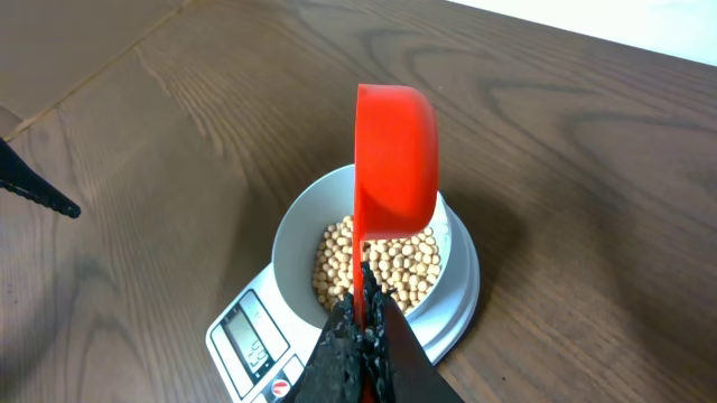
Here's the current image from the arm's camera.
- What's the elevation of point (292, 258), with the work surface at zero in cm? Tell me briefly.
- Its height is 6.7 centimeters.
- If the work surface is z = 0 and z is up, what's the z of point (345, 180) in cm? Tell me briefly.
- Its height is 7.8 centimeters.
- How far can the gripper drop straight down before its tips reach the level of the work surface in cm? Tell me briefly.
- The drop is 18.5 centimeters.
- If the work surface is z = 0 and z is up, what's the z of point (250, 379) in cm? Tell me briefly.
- It's 1.5 centimeters up.
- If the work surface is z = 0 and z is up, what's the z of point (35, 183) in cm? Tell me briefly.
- Its height is 17.6 centimeters.
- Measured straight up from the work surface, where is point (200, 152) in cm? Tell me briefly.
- Its height is 0.0 centimeters.
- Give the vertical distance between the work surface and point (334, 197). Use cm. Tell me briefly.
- It's 6.8 centimeters up.
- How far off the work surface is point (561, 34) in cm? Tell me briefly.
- Its height is 0.0 centimeters.
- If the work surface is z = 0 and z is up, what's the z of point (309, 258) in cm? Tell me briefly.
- It's 5.2 centimeters up.
